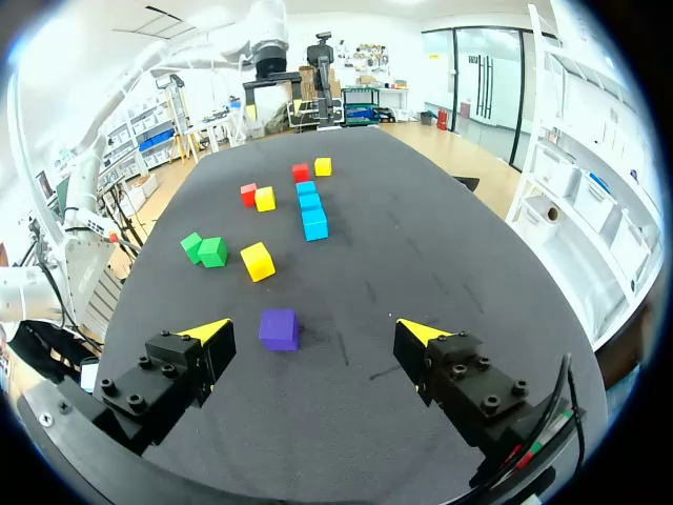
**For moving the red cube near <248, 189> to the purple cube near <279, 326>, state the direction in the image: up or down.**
Down.

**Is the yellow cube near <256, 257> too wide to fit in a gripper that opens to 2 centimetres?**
Yep.

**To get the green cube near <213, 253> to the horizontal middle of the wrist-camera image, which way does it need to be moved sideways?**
Right.

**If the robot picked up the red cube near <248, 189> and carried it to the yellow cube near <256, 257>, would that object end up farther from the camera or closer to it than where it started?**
Closer.

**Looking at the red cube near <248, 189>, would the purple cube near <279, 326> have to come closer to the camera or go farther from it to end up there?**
Farther.

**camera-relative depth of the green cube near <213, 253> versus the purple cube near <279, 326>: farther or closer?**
Farther.

